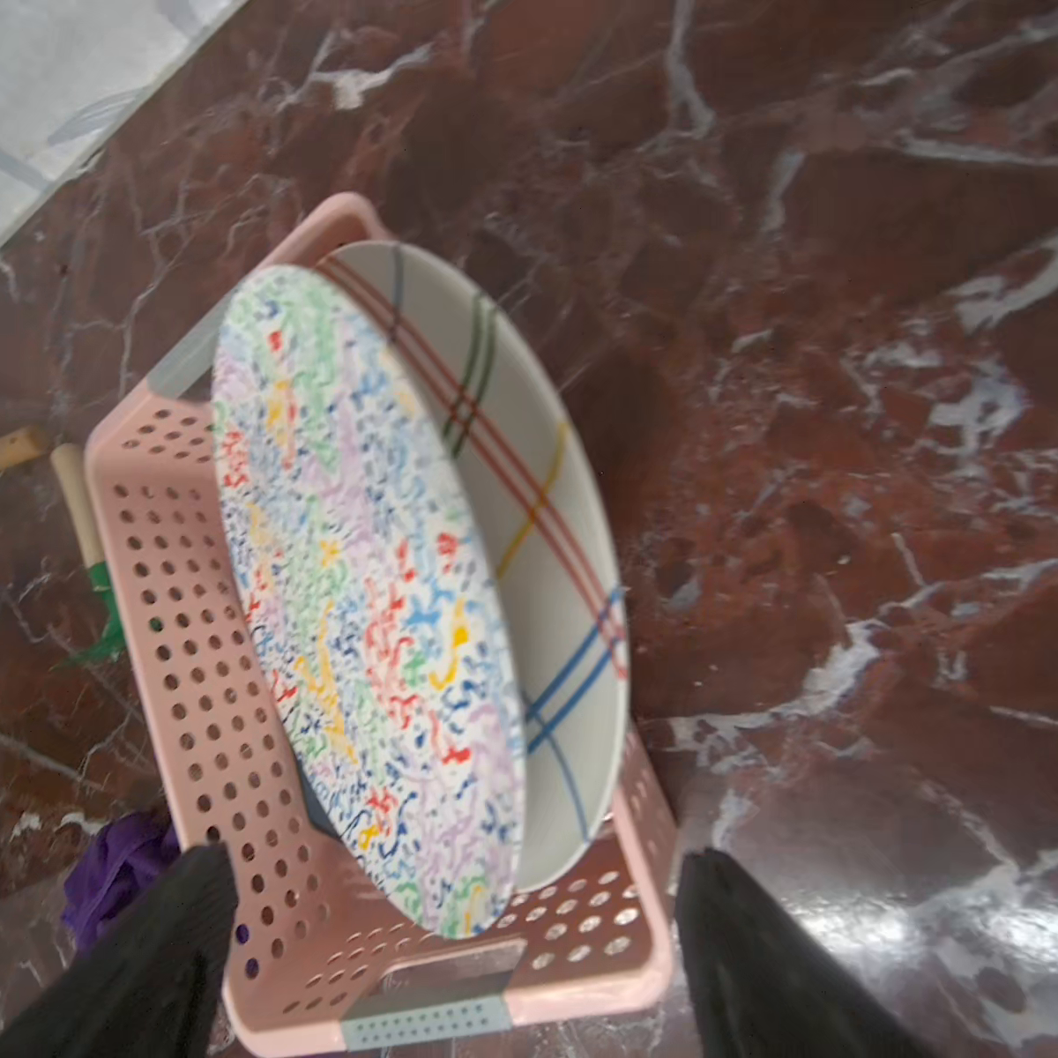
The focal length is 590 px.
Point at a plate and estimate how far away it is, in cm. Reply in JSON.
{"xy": [350, 526], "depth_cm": 22.9}
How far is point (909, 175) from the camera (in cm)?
21.8
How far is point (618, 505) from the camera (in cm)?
26.8
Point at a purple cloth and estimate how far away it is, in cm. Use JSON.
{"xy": [132, 850], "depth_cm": 39.1}
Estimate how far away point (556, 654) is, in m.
0.175
